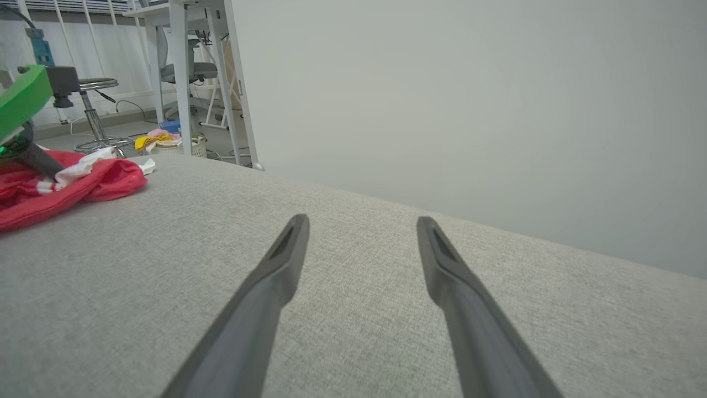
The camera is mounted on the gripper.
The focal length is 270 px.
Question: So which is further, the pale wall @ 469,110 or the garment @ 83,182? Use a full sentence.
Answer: As for the pale wall @ 469,110 and the garment @ 83,182, the farther away is the pale wall.

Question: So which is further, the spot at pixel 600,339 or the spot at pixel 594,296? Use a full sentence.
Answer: As for the spot at pixel 600,339 and the spot at pixel 594,296, the farther away is the spot at pixel 594,296.

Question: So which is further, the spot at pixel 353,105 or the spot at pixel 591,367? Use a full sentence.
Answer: As for the spot at pixel 353,105 and the spot at pixel 591,367, the farther away is the spot at pixel 353,105.

